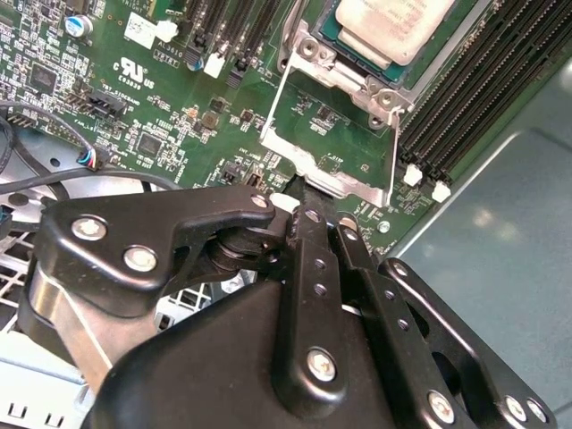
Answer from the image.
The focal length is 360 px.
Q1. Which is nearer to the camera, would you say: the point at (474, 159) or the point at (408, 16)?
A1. The point at (408, 16).

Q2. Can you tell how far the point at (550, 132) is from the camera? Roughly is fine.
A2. Roughly 17cm.

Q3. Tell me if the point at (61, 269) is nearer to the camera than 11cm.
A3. Yes.

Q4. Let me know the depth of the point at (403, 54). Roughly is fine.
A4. Roughly 16cm.

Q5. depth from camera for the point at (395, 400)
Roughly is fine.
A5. Roughly 7cm.

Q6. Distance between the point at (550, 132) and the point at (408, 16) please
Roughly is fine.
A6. Roughly 9cm.

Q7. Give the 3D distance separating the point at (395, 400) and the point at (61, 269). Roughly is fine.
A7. Roughly 7cm.

